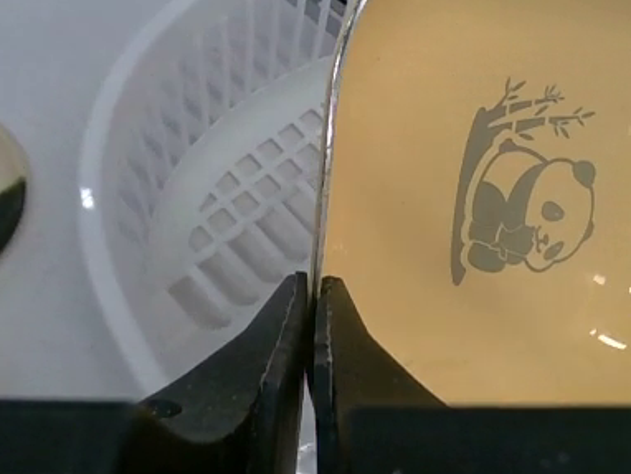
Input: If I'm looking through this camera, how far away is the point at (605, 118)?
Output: roughly 19.5 cm
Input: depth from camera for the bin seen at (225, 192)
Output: roughly 48.0 cm
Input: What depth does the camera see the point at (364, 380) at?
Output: roughly 8.5 cm
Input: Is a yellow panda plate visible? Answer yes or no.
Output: yes
